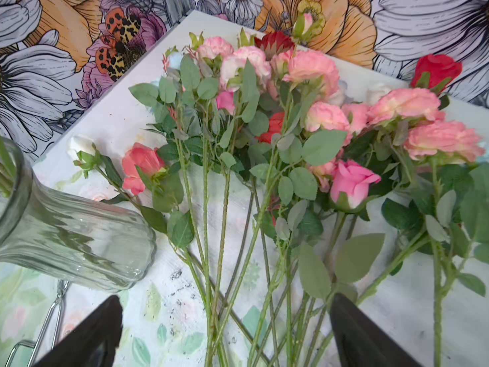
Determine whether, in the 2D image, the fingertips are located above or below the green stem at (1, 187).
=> below
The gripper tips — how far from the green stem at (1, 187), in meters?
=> 0.169
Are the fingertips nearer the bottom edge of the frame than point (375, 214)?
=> yes
